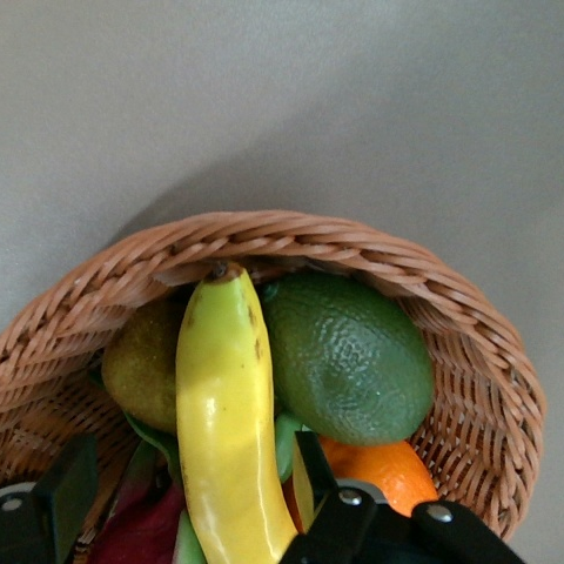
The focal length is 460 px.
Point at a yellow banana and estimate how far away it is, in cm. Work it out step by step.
Position in the image: (240, 517)
Endpoints: (177, 423), (271, 410)
Apparent size = √((271 − 177)² + (423 − 410)²) = 95 px
Actual size ≈ 3.5 cm
Depth = focal length × actual size ÷ apparent size = 460 × 3.5 ÷ 95 = 16.9 cm
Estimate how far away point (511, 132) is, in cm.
21.0
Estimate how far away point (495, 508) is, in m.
0.201
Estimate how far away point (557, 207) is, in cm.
22.2
